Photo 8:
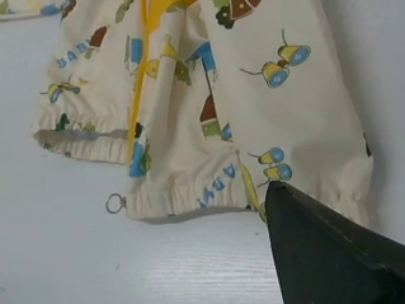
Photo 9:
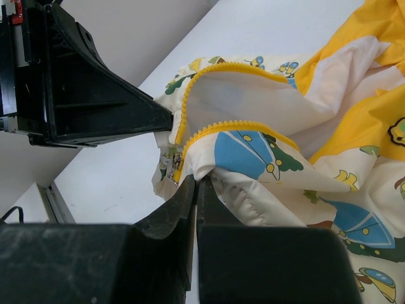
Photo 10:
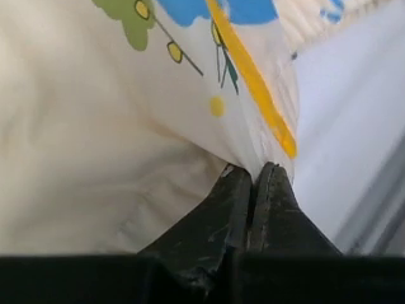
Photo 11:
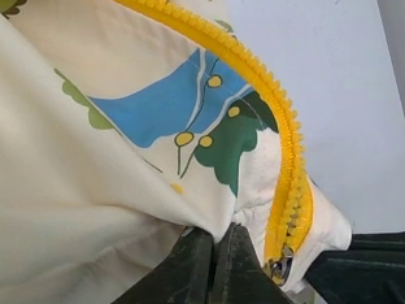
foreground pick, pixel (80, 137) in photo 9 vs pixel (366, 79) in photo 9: pixel (80, 137) in photo 9
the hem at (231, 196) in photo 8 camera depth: 43.3 cm
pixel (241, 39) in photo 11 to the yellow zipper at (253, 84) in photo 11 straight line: 29.8 cm
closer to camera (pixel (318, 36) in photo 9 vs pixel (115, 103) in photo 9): pixel (115, 103) in photo 9
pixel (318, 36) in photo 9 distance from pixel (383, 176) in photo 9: 30.1 cm
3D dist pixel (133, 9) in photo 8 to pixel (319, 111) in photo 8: 26.3 cm
